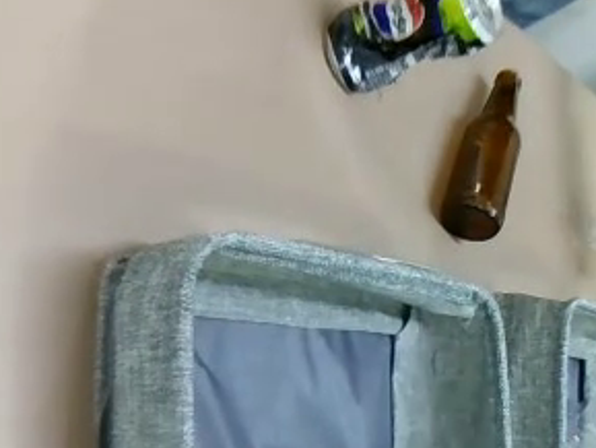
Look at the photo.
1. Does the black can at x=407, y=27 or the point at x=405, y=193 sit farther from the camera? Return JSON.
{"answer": "point at x=405, y=193"}
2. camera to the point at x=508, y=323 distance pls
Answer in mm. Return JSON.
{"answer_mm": 588}
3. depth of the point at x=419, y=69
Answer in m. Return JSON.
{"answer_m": 0.662}
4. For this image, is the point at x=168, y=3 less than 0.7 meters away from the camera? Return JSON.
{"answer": true}
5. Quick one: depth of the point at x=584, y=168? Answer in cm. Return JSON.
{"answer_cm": 89.7}
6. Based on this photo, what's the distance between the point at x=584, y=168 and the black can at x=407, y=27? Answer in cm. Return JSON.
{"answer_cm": 46.7}
